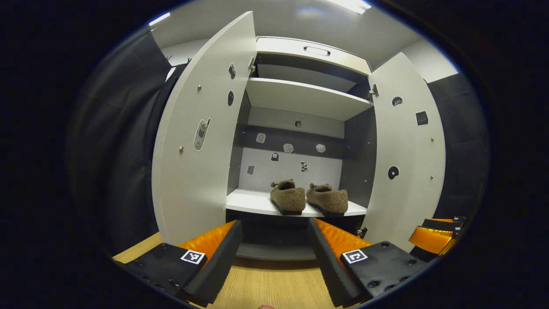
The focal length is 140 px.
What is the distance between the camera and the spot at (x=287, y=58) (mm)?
That's 439 mm.

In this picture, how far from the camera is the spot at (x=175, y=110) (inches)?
Close to 4.9 in.

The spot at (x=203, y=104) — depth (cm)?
Close to 18.6 cm.

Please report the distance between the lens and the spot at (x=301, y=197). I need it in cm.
32.7 cm from the camera.

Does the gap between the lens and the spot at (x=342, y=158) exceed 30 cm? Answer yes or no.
yes

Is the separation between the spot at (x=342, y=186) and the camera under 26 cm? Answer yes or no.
no

